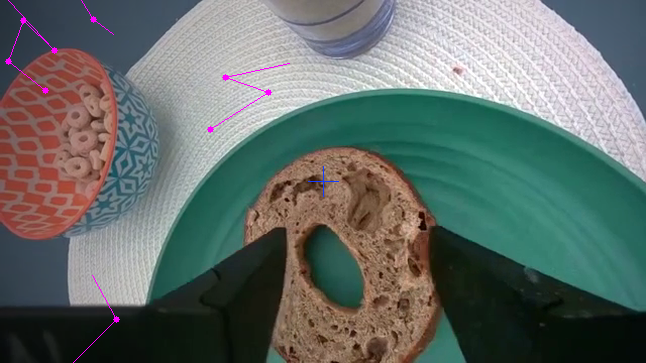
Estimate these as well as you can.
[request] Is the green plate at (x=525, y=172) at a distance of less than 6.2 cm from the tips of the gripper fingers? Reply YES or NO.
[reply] NO.
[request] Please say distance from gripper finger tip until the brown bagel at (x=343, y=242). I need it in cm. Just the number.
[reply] 4.7
